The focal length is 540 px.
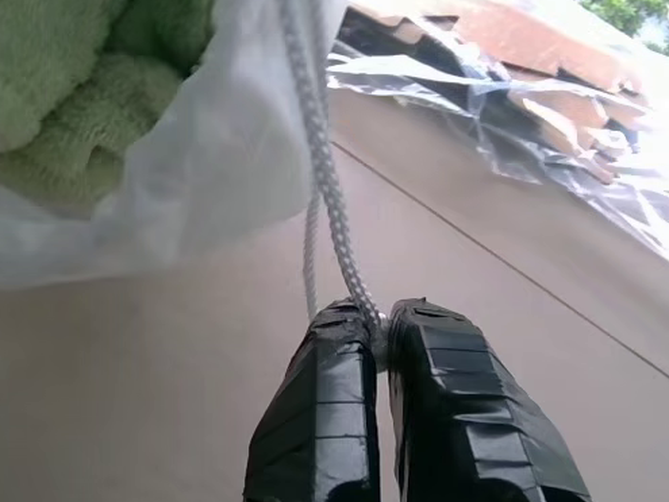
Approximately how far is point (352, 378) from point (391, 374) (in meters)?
0.020

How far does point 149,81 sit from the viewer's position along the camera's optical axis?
122 mm

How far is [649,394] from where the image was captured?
1.010 ft

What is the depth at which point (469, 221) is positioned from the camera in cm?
34.0

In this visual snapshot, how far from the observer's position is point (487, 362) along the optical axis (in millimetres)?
71

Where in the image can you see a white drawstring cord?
(325, 177)

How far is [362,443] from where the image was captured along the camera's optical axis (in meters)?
0.061

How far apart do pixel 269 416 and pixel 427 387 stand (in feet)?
0.069

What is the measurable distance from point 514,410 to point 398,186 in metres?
0.275

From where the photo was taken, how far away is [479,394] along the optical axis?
65 mm

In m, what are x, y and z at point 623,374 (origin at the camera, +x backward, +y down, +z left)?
(-0.310, 0.072, -0.167)

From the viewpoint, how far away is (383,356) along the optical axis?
0.088m

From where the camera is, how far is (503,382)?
0.068 m

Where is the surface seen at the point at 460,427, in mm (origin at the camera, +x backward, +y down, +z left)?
(-62, 20, -14)
